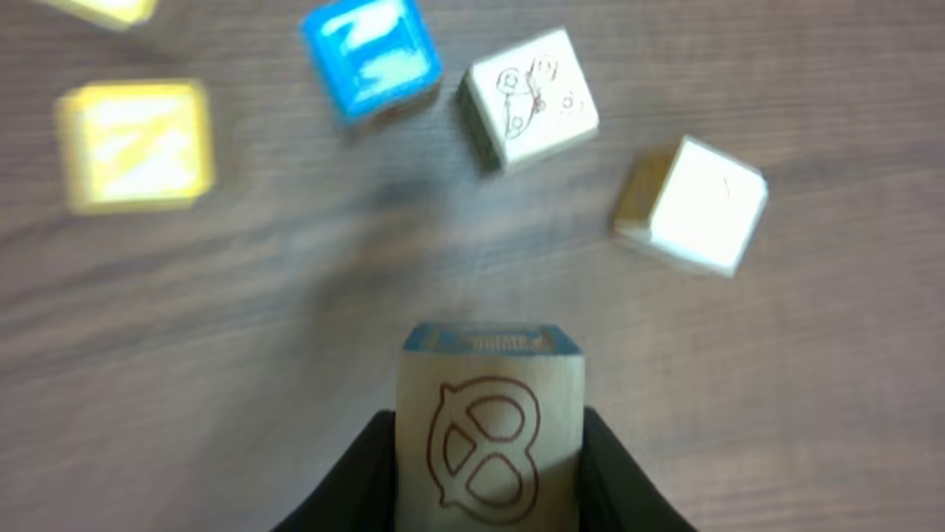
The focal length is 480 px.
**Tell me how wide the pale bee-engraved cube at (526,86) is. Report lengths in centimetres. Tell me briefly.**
The physical width of the pale bee-engraved cube at (526,86) comes out to 3.2 centimetres.

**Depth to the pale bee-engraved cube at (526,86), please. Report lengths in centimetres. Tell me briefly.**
The estimated depth of the pale bee-engraved cube at (526,86) from the camera is 13.4 centimetres.

